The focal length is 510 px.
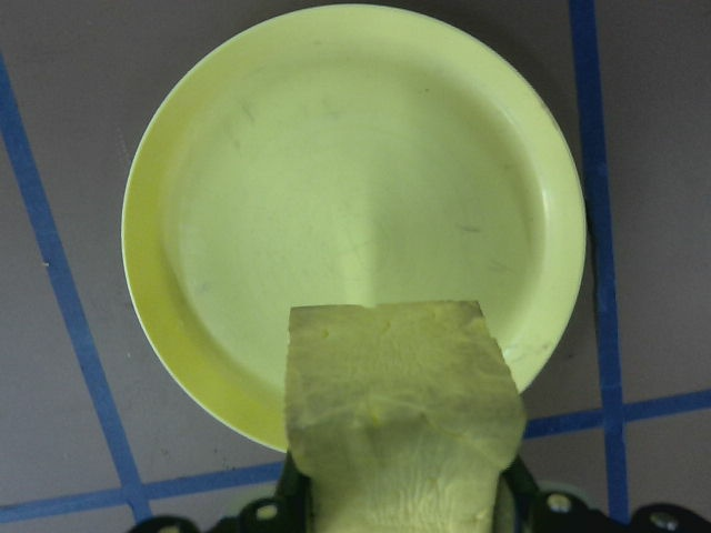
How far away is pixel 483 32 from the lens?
0.203 meters

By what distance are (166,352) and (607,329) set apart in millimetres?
196

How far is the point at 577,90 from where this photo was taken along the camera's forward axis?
0.208m

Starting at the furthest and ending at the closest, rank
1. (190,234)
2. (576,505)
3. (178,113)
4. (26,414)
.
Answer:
(26,414)
(190,234)
(178,113)
(576,505)

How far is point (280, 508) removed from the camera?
113 millimetres

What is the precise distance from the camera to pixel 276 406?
9.20 inches

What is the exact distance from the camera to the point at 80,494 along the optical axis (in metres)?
0.256

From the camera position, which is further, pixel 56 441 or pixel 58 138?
pixel 56 441

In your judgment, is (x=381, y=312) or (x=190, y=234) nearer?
(x=381, y=312)

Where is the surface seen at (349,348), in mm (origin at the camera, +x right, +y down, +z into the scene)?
(-3, 23, 146)

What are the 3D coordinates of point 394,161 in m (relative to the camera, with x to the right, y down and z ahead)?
(0.015, -0.043, 0.213)

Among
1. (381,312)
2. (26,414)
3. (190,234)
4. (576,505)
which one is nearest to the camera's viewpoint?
(576,505)

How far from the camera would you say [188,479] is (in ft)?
0.831

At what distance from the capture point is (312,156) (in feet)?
0.697

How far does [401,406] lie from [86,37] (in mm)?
189

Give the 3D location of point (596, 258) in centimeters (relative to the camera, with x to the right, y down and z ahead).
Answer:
(10.4, -0.3, 22.6)

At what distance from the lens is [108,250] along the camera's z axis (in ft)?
0.737

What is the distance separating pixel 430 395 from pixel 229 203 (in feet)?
0.428

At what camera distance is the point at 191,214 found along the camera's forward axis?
218 millimetres

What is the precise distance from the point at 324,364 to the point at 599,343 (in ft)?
0.504

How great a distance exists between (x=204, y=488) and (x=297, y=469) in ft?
0.498

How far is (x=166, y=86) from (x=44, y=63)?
49 millimetres

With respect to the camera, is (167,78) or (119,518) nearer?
(167,78)
